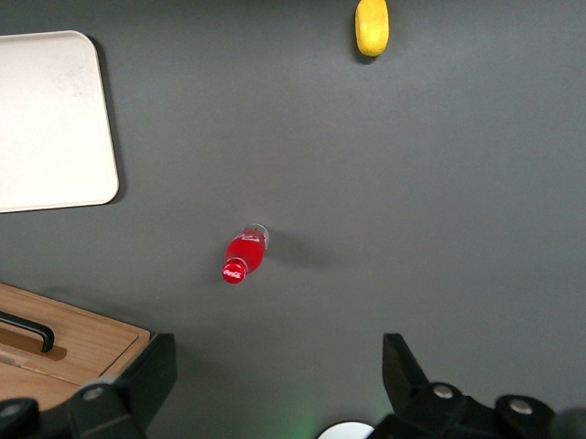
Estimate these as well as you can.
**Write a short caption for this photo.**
Robot gripper above a sparsely filled grey tabletop

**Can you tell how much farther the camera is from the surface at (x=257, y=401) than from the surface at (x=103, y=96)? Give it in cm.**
Roughly 9.3 cm farther from the camera.

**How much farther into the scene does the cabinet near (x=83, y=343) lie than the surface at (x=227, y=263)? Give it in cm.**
It's 10.9 cm farther away.

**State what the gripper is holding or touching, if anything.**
Nothing; the gripper is empty.

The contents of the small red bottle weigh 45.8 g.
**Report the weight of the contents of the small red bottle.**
The contents of the small red bottle weigh 45.8 g.

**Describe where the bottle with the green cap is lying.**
The bottle's cap is red, not green; it's near the middle.

